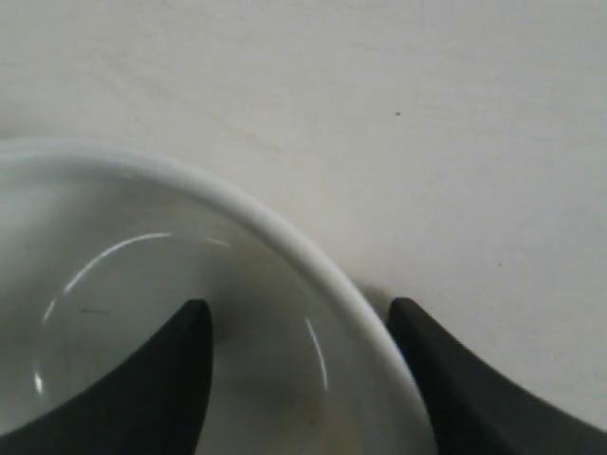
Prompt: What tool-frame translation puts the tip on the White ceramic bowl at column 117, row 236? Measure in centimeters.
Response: left: 4.8, up: 2.2, forward: 1.3

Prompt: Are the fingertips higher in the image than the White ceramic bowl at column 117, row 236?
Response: no

